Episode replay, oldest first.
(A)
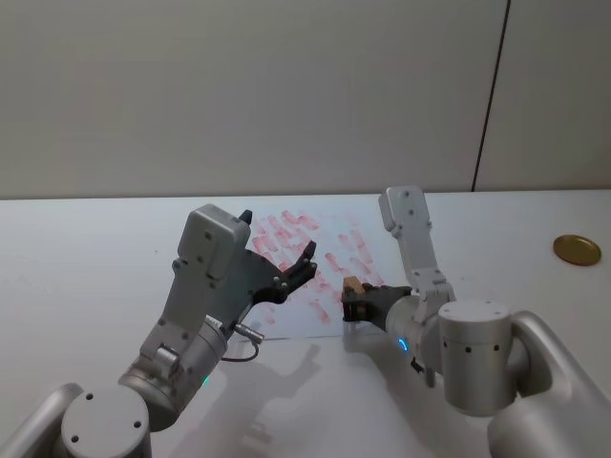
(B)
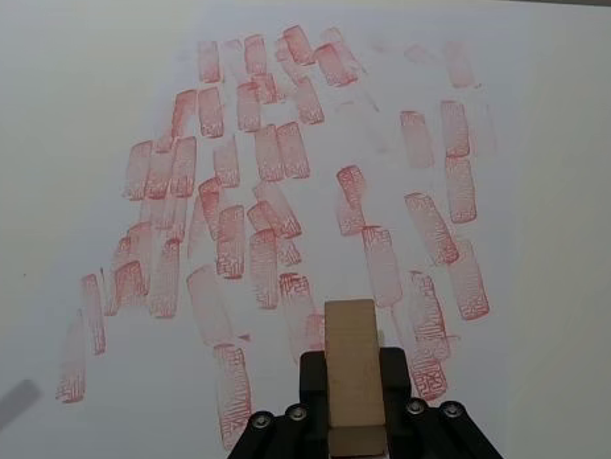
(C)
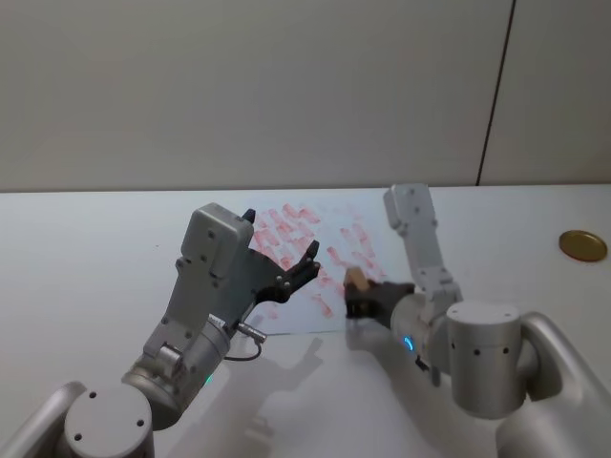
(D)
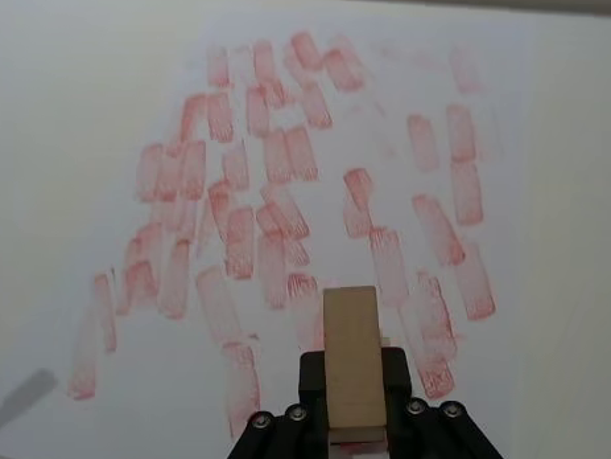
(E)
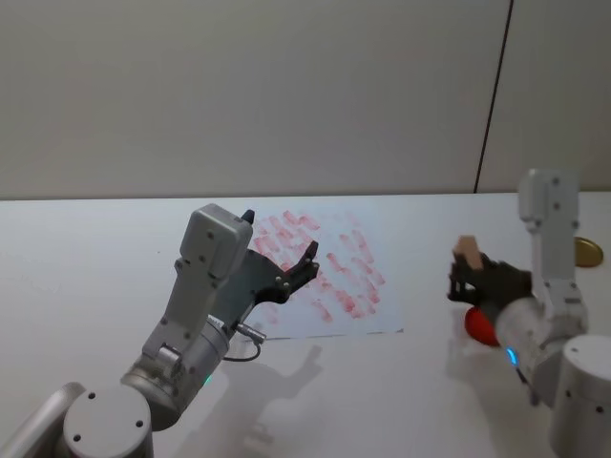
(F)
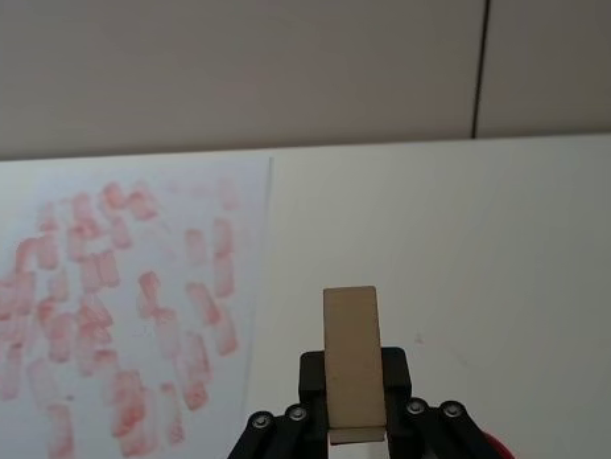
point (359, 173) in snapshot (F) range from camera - 0.435 meters
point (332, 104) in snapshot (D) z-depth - 0.295 meters
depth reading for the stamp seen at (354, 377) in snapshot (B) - 0.161 meters
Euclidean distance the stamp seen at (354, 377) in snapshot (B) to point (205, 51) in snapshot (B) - 0.242 meters
